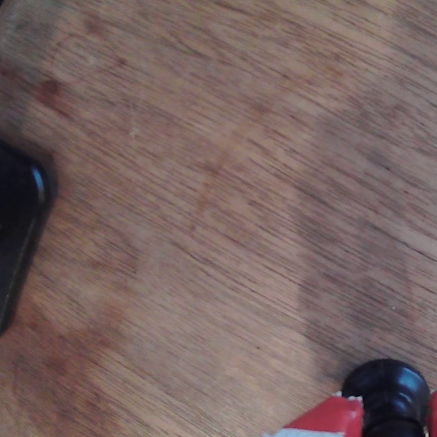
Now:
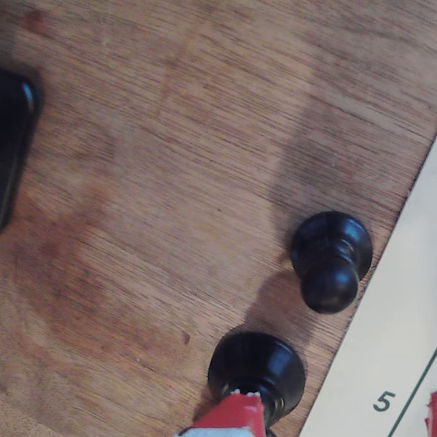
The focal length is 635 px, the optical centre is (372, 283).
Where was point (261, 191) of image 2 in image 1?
[309, 331]
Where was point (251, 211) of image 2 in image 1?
[295, 353]
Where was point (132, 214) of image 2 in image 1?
[155, 341]
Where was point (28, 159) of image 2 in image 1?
[35, 259]
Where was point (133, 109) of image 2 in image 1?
[163, 219]
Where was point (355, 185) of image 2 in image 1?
[416, 332]
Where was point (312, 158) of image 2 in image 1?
[370, 299]
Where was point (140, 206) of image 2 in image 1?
[165, 333]
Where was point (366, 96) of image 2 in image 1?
[436, 231]
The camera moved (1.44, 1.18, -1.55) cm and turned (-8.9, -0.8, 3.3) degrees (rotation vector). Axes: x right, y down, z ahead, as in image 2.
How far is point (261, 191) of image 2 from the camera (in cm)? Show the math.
In image 1: (309, 331)
Lens distortion: small
Without the rotation = (309, 331) rotated by (8.9, 0.8, -3.3) degrees = (318, 236)
Disparity in x = 318 - 261 = 57 px
Pixels from centre = 318 - 372 = -54 px
Depth = (focal length * move right - pixels from centre * move ahead) / disparity = (635 * 1.44 - (-54) * (-1.55)) / 57 = (914.4 - 83.7) / 57 = 830.7 / 57 = 14.6 cm
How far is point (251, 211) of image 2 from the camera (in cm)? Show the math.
In image 1: (295, 353)
Lens distortion: small
Without the rotation = (295, 353) rotated by (8.9, 0.8, -3.3) degrees = (306, 258)
Disparity in x = 306 - 251 = 55 px
Pixels from centre = 306 - 372 = -66 px
Depth = (focal length * move right - pixels from centre * move ahead) / disparity = (635 * 1.44 - (-66) * (-1.55)) / 55 = (914.4 - 102.3) / 55 = 812.1 / 55 = 14.8 cm
